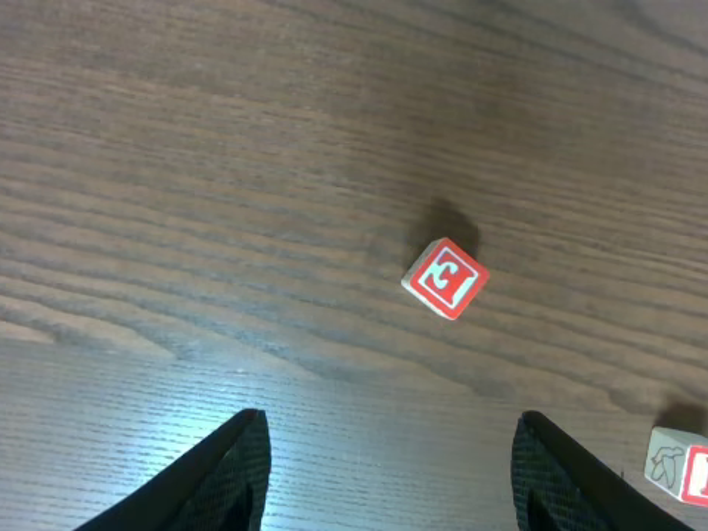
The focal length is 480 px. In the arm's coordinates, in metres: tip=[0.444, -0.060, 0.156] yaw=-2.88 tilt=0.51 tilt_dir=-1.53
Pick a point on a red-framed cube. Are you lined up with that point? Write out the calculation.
Red-framed cube: at (447, 278)
Going straight down, the gripper lands at: (348, 342)
Gap right in the image ≈ 0.046 m
Gap up in the image ≈ 0.034 m
Image right, in the arm's axes = (cos(yaw), sin(yaw)) = (cos(-2.88), sin(-2.88)) = (-0.966, -0.259)
Image up, in the arm's axes = (-sin(yaw), cos(yaw)) = (0.259, -0.966)
Move = gap right × image right + gap up × image up = 0.046 × (-0.966, -0.259) + 0.034 × (0.259, -0.966) = (-0.036, -0.045) m
Goal = tip + move = (0.444, -0.060) + (-0.036, -0.045) = (0.408, -0.105) m
Length of the move = √((-0.036)² + (-0.045)²) = 0.058 m
Lined up (within 0.02 m)? 0.058 ≥ 0.02, so no
